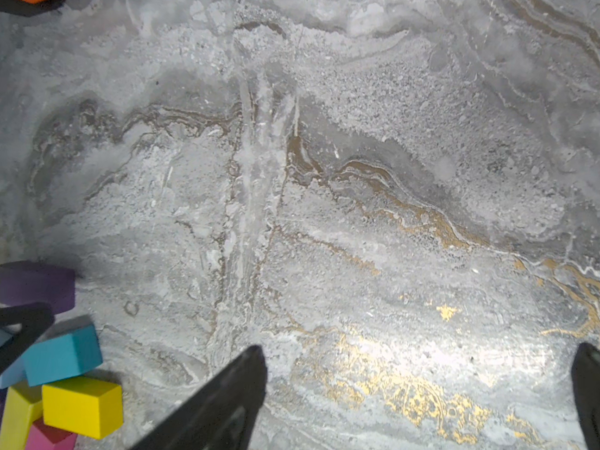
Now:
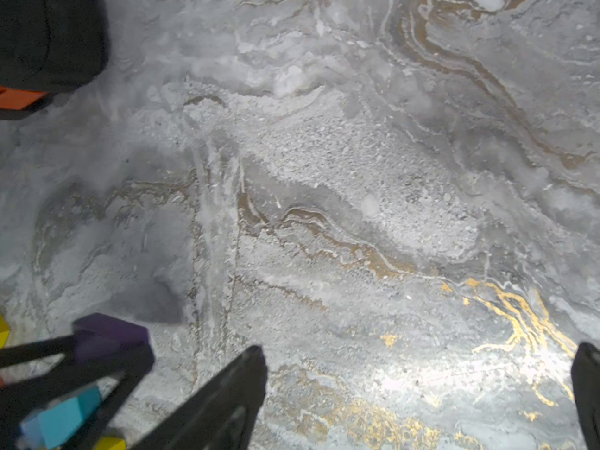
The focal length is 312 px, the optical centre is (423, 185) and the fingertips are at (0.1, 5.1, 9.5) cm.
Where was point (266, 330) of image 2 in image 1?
[304, 286]
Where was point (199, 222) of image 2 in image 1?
[238, 162]
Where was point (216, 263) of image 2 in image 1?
[253, 208]
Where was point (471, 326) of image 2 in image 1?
[542, 308]
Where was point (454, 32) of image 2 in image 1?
out of view
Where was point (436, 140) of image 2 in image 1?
[532, 108]
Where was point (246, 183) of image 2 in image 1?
[301, 126]
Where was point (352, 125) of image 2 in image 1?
[436, 78]
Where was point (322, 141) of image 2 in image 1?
[398, 91]
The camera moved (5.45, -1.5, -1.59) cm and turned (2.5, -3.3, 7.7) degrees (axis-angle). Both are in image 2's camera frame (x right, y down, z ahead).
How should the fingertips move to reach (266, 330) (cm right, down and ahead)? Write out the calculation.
Match in image 1: (304, 286)
Lens distortion: small
Corrected for the turn = (304, 286) rotated by (-2.5, 3.3, -7.7) degrees = (338, 313)
Shift in x = 338 - 266 = 72 px
Pixels from centre = 338 - 423 = -85 px
Depth = (focal length * move right - pixels from centre * move ahead) / shift = (312 * 5.45 - (-85) * (-1.59)) / 72 = (1700.4 - 135.15) / 72 = 1565.25 / 72 = 21.7 cm
Right of the camera: about -10.9 cm
Down from the camera: about 9.4 cm
From the fingertips = (right, down, depth) - fingertips = (-10.9, 9.4, 21.7) - (0.1, 5.1, 9.5) = (-11.0, 4.3, 12.2) cm
Between the fingers? no
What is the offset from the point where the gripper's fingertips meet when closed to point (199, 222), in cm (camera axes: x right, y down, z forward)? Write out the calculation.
Match in image 1: (238, 162)
Lens distortion: small
Corrected for the turn = (238, 162) rotated by (-2.5, 3.3, -7.7) degrees = (261, 199)
Shift in x = 261 - 199 = 62 px
Pixels from centre = 261 - 423 = -162 px
Depth = (focal length * move right - pixels from centre * move ahead) / shift = (312 * 5.45 - (-162) * (-1.59)) / 62 = (1700.4 - 257.58) / 62 = 1442.82 / 62 = 23.3 cm
Right of the camera: about -16.7 cm
Down from the camera: about 2.6 cm
From the fingertips = (right, down, depth) - fingertips = (-16.7, 2.6, 23.3) - (0.1, 5.1, 9.5) = (-16.8, -2.5, 13.8) cm
Between the fingers? no
